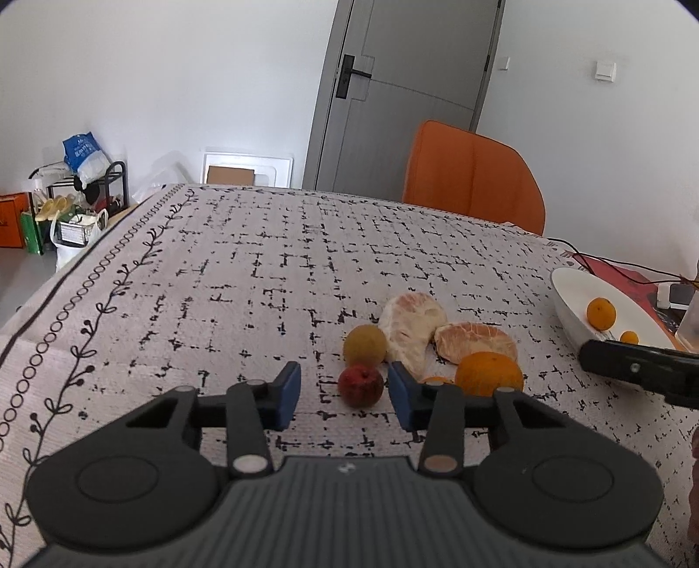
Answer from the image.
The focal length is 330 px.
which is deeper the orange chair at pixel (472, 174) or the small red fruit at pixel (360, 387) the orange chair
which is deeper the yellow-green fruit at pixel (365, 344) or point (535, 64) point (535, 64)
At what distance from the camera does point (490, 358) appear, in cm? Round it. 18 centimeters
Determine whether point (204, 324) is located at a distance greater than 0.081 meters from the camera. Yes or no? yes
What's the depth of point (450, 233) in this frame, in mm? 428 millimeters
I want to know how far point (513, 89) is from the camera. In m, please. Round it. 1.23 meters
